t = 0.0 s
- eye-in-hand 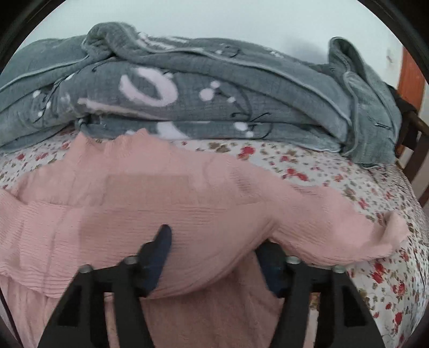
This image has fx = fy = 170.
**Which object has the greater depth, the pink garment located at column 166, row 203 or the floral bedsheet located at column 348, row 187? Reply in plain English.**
The floral bedsheet is further away.

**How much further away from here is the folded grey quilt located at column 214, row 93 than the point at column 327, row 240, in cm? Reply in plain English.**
The gap is 9.5 cm.

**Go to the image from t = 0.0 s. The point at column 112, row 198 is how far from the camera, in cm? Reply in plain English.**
The depth is 14.8 cm.

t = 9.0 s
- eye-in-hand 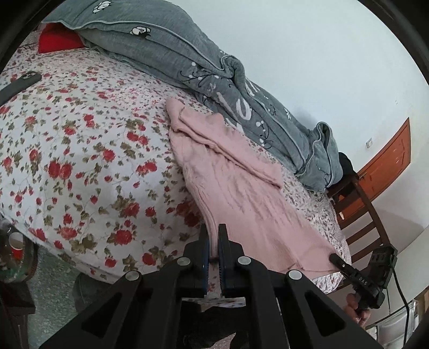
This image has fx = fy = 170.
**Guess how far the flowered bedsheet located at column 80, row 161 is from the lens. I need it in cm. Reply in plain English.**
Roughly 16.7 cm.

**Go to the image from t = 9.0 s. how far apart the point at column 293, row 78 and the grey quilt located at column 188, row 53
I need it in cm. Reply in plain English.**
Looks like 69.2 cm.

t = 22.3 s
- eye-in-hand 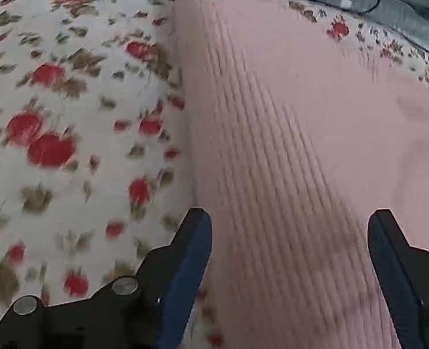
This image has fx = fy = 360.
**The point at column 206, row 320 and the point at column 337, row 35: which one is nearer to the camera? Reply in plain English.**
Looks like the point at column 206, row 320.

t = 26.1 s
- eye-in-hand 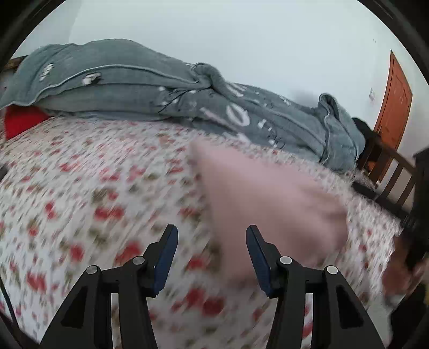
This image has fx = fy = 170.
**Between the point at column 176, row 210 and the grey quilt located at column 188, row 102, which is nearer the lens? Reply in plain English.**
It's the point at column 176, row 210.

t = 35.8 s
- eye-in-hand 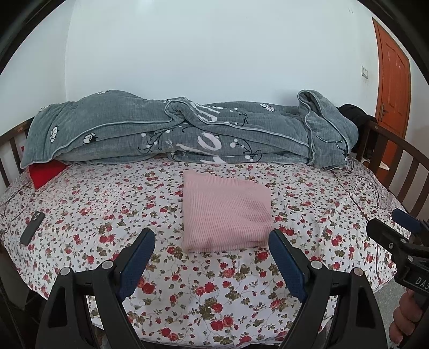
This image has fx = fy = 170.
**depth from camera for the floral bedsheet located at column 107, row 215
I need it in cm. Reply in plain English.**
It's about 38.6 cm away.

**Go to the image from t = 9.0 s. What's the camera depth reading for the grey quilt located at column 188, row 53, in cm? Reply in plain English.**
Somewhere near 44.0 cm.

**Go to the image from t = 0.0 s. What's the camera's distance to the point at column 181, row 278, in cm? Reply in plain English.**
It's about 10.2 cm away.

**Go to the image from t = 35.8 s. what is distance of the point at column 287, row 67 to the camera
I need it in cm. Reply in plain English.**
The point at column 287, row 67 sits about 72.4 cm away.

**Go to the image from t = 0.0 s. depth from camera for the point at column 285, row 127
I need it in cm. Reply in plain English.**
Estimated at 28.3 cm.

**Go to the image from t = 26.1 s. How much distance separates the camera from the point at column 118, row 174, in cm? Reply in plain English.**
The point at column 118, row 174 sits about 24.6 cm away.

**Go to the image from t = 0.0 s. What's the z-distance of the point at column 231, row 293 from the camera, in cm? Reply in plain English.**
It's 10.1 cm away.

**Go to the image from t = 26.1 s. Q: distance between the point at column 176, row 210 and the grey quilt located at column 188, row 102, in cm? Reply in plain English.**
Close to 38.5 cm.

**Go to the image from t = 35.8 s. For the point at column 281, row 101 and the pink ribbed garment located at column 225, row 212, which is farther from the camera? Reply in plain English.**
The point at column 281, row 101 is further away.

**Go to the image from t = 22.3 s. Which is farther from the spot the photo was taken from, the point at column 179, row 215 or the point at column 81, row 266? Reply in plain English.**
The point at column 179, row 215 is further away.

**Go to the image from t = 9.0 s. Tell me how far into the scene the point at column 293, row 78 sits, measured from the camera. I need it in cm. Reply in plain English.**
Its depth is about 75.8 cm.

